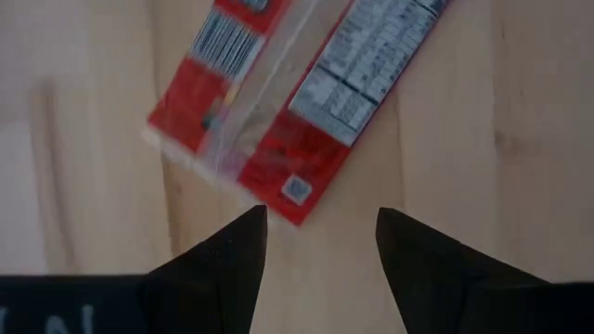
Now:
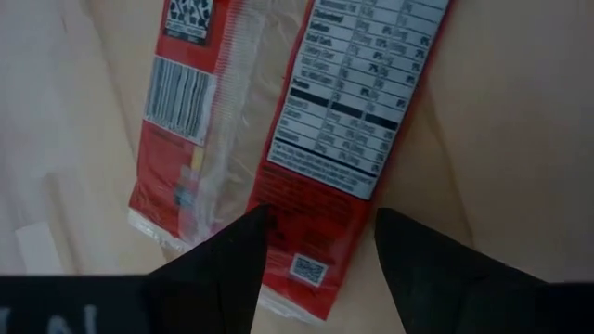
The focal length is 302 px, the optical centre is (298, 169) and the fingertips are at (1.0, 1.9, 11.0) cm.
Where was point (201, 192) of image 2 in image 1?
[229, 120]
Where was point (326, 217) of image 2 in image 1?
[319, 153]
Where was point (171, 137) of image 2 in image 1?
[213, 71]
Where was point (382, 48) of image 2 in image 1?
[381, 55]
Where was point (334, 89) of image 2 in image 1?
[346, 71]
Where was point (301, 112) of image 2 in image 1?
[320, 80]
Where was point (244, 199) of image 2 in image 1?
[263, 130]
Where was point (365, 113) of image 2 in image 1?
[361, 91]
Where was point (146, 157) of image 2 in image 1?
[181, 84]
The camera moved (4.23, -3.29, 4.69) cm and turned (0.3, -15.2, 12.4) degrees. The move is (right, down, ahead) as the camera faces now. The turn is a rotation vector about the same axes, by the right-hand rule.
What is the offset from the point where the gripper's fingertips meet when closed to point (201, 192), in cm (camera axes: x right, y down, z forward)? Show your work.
Match in image 1: (229, 120)
Lens distortion: small
With the camera's turn undone = (229, 120) rotated by (-0.3, 15.2, -12.4) degrees = (301, 130)
Disparity in x = 301 − 201 = 100 px
Pixels from centre = 301 − 298 = 3 px
Depth = (focal length × move right − pixels from centre × move ahead) / disparity = (302 × 4.23 − 3 × 4.69) / 100 = (1277.46 − 14.07) / 100 = 1263.39 / 100 = 12.6 cm
Right of the camera = (x − centre x) × depth / focal length = (201 − 298) × 12.6 / 302 = -4.0 cm
Down from the camera = (y − centre y) × depth / focal length = (192 − 169) × 12.6 / 302 = 1.0 cm
Offset = (right, down, depth) − fingertips = (-4.0, 1.0, 12.6) − (1.0, 1.9, 11.0) = (-5.0, -0.9, 1.6) cm
Is that point where the fingertips would close? no
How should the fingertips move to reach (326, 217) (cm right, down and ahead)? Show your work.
Match in image 1: (319, 153)
Lens distortion: small
With the camera's turn undone = (319, 153) rotated by (-0.3, 15.2, -12.4) degrees = (398, 140)
Disparity in y = 140 − 217 = -77 px
Pixels from centre = 140 − 169 = -29 px
Depth = (focal length × move down − pixels from centre × move ahead) / disparity = (302 × (-3.29) − (-29) × 4.69) / (-77) = (-993.58 − (-136.01)) / (-77) = -857.57 / (-77) = 11.1 cm
Right of the camera = (x − centre x) × depth / focal length = (326 − 298) × 11.1 / 302 = 1.0 cm
Down from the camera = (y − centre y) × depth / focal length = (217 − 169) × 11.1 / 302 = 1.8 cm
Offset = (right, down, depth) − fingertips = (1.0, 1.8, 11.1) − (1.0, 1.9, 11.0) = (0.0, -0.1, 0.1) cm
Is that point where the fingertips would close? yes
